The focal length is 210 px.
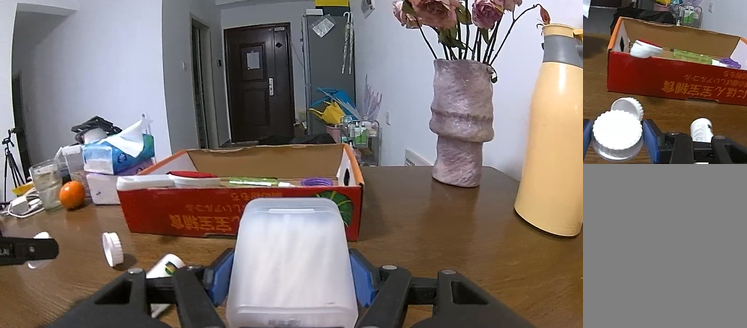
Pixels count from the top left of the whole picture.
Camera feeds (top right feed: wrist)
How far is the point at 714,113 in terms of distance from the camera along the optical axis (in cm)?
34.8

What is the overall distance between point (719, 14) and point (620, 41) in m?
1.541

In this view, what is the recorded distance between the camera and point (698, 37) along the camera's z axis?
55.2 cm

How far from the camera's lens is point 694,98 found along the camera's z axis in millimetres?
363

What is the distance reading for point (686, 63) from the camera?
1.062 feet

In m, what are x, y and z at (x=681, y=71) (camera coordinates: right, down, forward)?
(0.026, -0.016, 0.331)

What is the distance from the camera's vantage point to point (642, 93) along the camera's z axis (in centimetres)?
34.7

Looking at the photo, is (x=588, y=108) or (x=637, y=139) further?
(x=588, y=108)

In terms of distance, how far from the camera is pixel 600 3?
14.593 feet

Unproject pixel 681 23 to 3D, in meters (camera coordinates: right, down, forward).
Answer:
(0.175, -0.568, 2.050)

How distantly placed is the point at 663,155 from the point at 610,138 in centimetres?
4.2

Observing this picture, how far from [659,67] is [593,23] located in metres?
3.268

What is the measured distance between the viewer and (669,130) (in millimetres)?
289

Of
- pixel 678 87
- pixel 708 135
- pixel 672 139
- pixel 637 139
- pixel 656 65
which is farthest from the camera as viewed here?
pixel 678 87

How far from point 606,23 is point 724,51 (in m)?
3.173

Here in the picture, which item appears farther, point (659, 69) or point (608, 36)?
point (608, 36)

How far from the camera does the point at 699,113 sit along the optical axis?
1.107 ft
